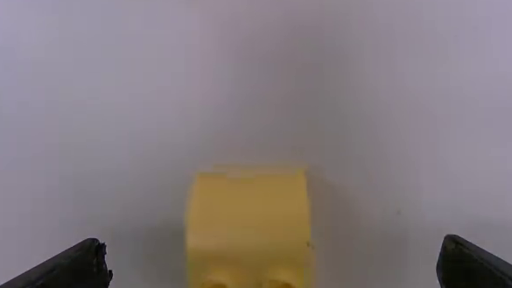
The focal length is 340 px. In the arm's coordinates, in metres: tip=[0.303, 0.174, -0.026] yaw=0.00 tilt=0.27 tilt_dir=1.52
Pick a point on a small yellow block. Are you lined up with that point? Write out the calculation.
Small yellow block: pixel (249, 220)
Where the gripper would land: (272, 257)
Error right in the picture ~ -0.005 m
Error up in the picture ~ 0.016 m
Picture right, in the arm's axes = (cos(yaw), sin(yaw)) = (cos(0.00), sin(0.00)) = (1.000, 0.000)
Picture up, in the arm's axes = (-sin(yaw), cos(yaw)) = (0.000, 1.000)
Move = error right * picture right + error up * picture up = -0.005 * (1.000, 0.000) + 0.016 * (0.000, 1.000) = (-0.005, 0.016) m
Goal = tip + move = (0.303, 0.174) + (-0.005, 0.016) = (0.298, 0.190) m
Length of the move = sqrt((-0.005)**2 + 0.016**2) = 0.017 m
Lined up (within 0.02 m)? 0.017 < 0.02, so yes
